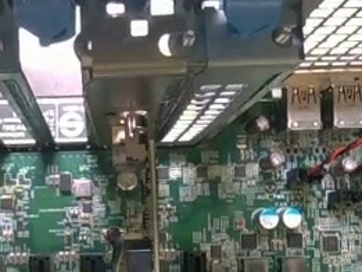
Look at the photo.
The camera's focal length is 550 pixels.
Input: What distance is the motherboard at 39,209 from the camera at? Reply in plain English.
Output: The camera is separated from the motherboard at 39,209 by 217 millimetres.
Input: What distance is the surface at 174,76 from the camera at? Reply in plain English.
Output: The camera is separated from the surface at 174,76 by 130 millimetres.
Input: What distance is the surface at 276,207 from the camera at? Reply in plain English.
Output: The camera is separated from the surface at 276,207 by 232 millimetres.
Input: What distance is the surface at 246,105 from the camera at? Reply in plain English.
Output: The camera is separated from the surface at 246,105 by 163 millimetres.
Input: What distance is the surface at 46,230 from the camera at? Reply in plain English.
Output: The camera is separated from the surface at 46,230 by 216 millimetres.
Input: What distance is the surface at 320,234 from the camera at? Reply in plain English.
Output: The camera is separated from the surface at 320,234 by 233 millimetres.
